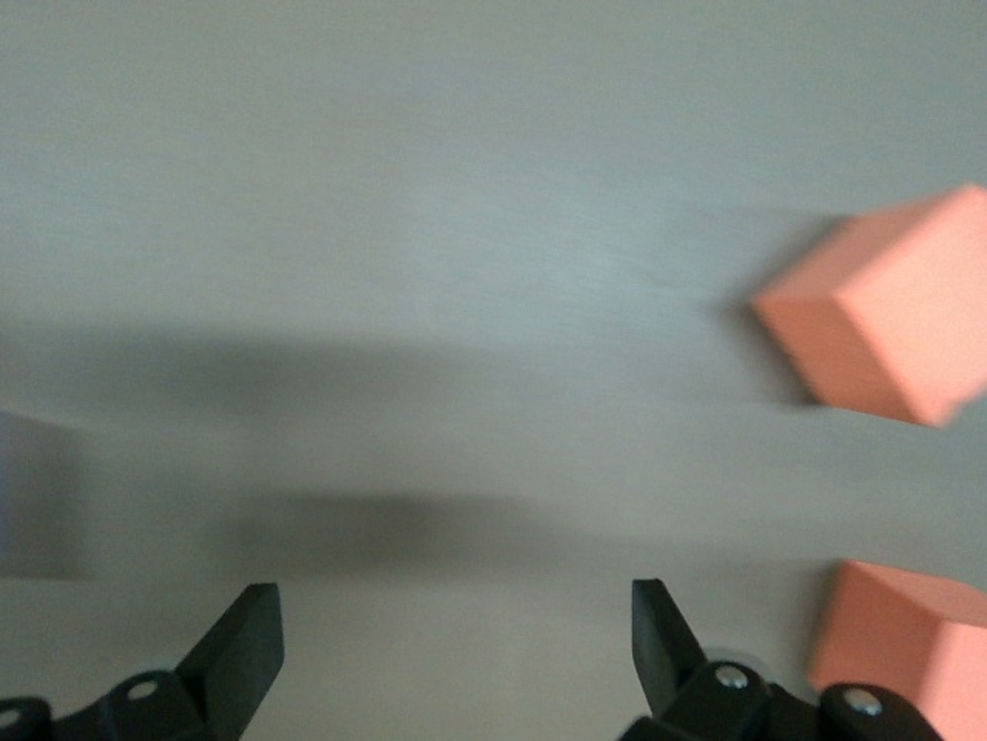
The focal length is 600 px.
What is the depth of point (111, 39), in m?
0.230
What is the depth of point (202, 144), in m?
0.236
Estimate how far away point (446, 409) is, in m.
0.254
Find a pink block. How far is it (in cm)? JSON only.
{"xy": [879, 317], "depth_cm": 20.3}
